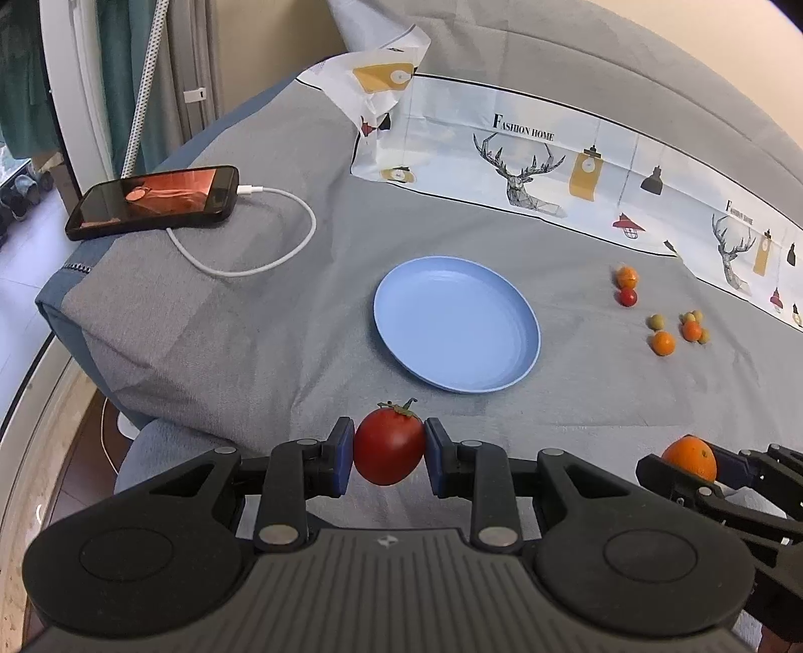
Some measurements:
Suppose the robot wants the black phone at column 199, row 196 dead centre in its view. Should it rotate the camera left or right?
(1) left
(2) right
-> 1
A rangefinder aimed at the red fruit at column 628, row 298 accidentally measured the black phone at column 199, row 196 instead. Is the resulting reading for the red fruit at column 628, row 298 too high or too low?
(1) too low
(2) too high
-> 1
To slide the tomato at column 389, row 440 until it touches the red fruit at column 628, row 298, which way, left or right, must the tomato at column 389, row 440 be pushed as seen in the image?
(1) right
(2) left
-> 1
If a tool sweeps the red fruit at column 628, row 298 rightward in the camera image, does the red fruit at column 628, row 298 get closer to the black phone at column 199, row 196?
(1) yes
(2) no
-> 2
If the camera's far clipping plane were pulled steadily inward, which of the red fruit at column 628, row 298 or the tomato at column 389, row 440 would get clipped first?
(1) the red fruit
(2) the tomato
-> 1
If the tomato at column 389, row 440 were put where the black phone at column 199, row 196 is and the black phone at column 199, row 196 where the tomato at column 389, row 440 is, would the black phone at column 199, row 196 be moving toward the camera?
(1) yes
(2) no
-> 1
